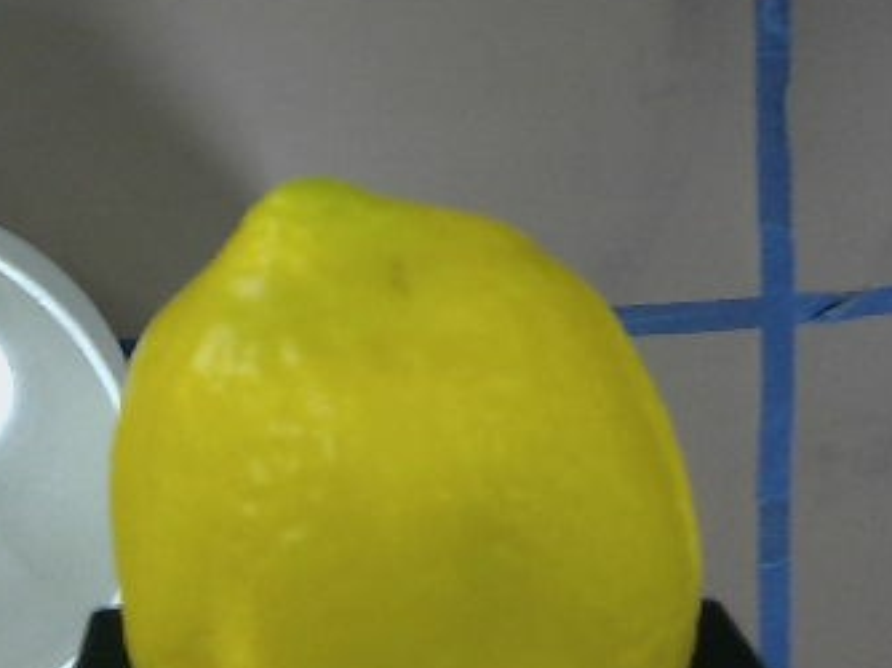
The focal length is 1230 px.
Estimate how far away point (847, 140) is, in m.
0.354
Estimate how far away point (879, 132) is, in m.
0.353
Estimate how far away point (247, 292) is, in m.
0.131
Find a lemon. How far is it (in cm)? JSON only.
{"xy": [404, 525], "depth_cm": 12.0}
